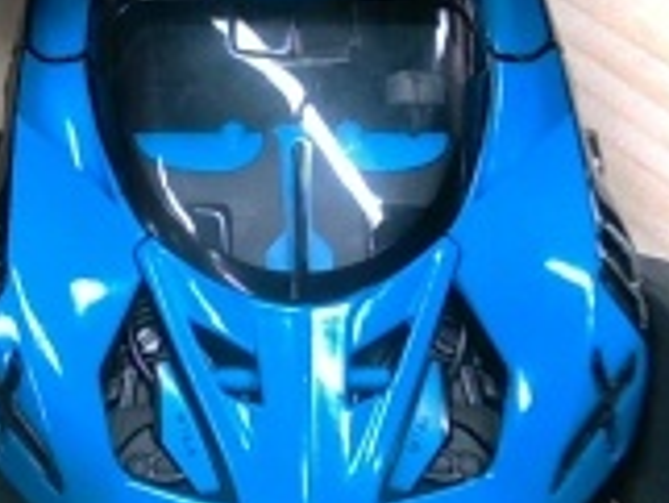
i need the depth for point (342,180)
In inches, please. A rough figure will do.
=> 3
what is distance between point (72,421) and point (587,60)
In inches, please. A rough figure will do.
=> 4
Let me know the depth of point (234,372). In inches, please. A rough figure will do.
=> 3
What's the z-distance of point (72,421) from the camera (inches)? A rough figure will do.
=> 3
